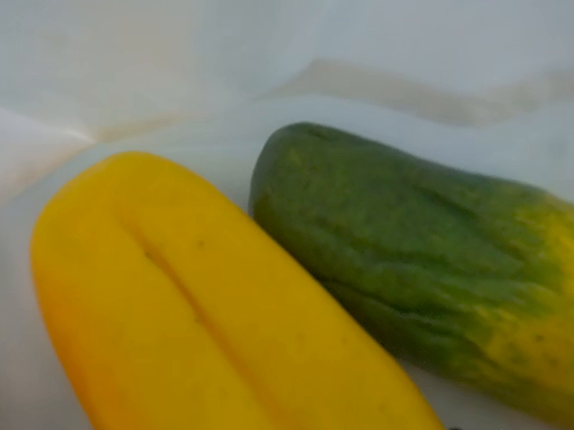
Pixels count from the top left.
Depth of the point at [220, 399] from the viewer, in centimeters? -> Approximately 6.6cm
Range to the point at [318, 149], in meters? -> Approximately 0.100m
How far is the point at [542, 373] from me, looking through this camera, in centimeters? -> Approximately 7.6cm
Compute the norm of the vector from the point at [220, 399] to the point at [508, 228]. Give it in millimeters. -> Approximately 67mm
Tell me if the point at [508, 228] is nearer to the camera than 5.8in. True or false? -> True
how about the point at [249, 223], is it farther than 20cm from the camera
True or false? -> False
